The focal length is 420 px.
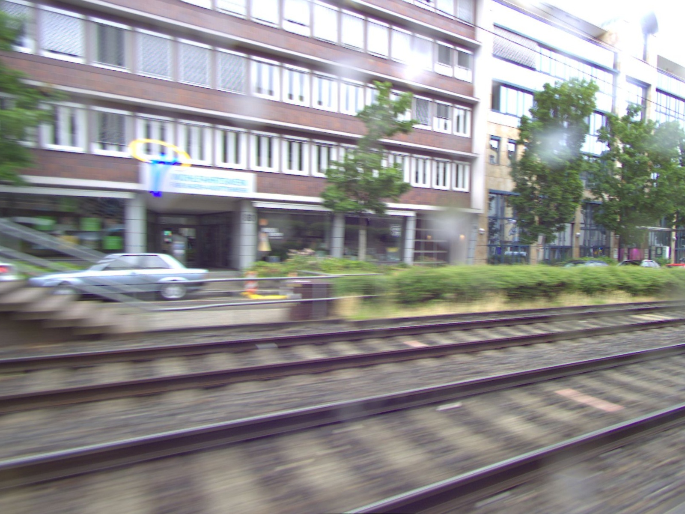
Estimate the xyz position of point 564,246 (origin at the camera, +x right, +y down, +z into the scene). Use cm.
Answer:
(1697, -73, 3112)

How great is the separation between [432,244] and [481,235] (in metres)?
3.87

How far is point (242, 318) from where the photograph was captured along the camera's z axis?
766 centimetres

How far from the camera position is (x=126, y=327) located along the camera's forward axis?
6848mm

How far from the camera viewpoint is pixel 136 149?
57.8ft

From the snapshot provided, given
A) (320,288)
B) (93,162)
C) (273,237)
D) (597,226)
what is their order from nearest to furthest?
(320,288), (93,162), (273,237), (597,226)

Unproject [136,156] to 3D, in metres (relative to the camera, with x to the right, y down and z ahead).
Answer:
(-8.22, -3.90, 17.60)

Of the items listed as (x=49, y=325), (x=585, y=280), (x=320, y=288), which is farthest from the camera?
(x=585, y=280)

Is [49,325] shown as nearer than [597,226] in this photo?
Yes

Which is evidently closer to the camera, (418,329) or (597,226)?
(418,329)

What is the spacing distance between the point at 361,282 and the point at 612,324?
17.9 ft

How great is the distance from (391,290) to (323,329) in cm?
369

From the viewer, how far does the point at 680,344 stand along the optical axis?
6.84 m

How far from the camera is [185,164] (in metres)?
17.6

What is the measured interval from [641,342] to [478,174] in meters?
19.4

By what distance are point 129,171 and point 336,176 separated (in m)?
8.24

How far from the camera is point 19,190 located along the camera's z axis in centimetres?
1808

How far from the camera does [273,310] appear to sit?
29.9ft

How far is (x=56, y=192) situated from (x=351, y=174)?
41.0 ft

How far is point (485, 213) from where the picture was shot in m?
26.5

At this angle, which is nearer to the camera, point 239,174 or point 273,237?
point 239,174

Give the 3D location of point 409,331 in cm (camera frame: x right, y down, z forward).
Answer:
(129, 136, 797)

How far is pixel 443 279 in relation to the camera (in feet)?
33.8
